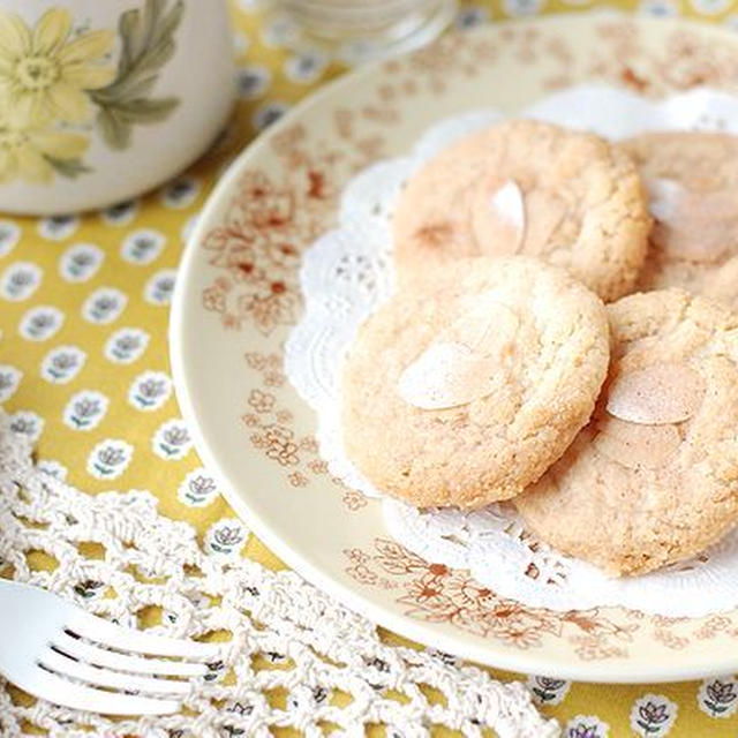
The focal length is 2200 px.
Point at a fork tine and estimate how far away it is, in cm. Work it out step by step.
Pixel: (92, 697)
Opposite edges: (16, 682), (178, 710)
Size in pixels = √((178 − 16)² + (710 − 682)²) = 164 px
True size ≈ 3.7 cm
Depth = focal length × true size / size in pixels = 2200 × 3.7 / 164 = 49.6 cm
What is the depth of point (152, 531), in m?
0.530
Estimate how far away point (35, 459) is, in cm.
55.0
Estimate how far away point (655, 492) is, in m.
0.495
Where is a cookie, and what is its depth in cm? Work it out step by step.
Pixel: (473, 382)
Opposite edges: (358, 467), (593, 294)
Size in pixels = √((593 − 358)² + (467 − 294)²) = 292 px
True size ≈ 6.8 cm
Depth = focal length × true size / size in pixels = 2200 × 6.8 / 292 = 51.2 cm
